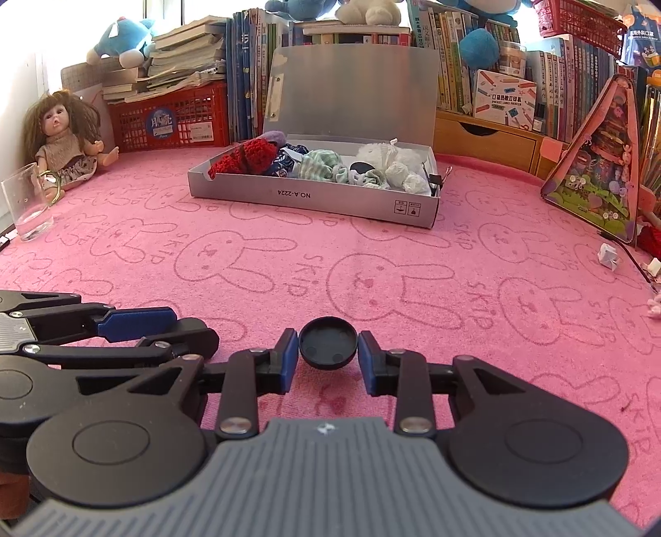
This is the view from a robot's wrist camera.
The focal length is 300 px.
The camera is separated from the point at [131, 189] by 41 centimetres.
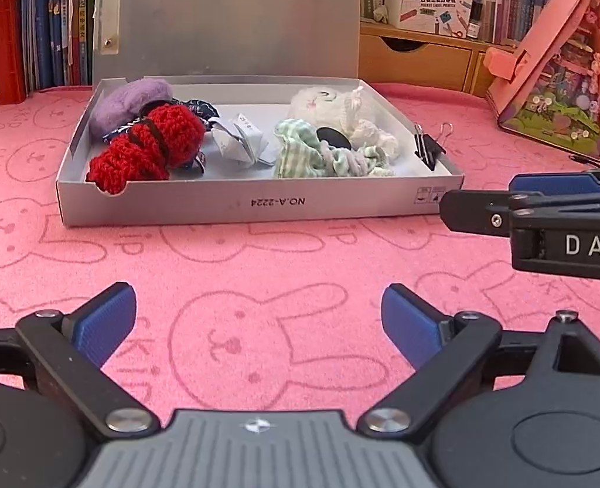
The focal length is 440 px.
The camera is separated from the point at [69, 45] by 43 centimetres.
